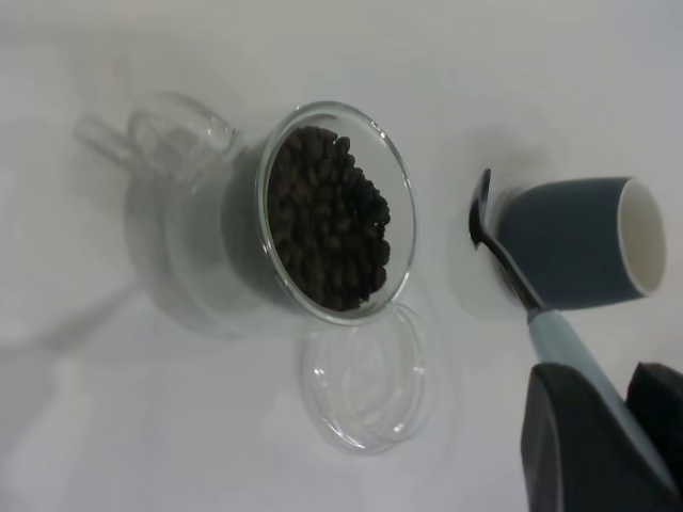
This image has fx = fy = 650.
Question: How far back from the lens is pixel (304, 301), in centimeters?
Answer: 23.9 cm

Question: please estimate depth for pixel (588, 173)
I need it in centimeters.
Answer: 59.8 cm

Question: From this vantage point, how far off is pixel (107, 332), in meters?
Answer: 0.273 m

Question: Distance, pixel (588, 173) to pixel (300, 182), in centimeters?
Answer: 42.1 cm

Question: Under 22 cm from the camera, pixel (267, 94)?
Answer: No

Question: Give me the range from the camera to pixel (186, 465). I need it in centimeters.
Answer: 29.2 cm

